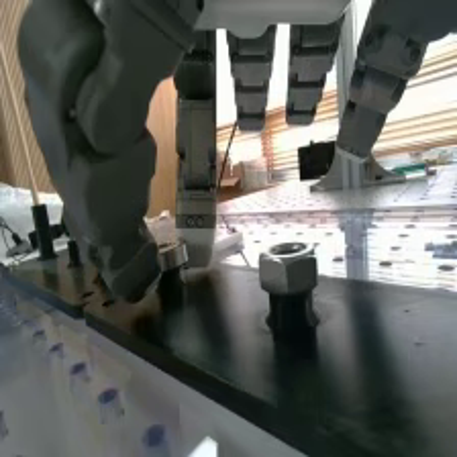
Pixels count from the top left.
Estimate the large nut located at (x=288, y=268)'s real width, not how big it looks in the image. I need it in cm. Just the number. 1.7
So how far away from us is the large nut located at (x=288, y=268) in this picture, in cm? Just the number. 8.5
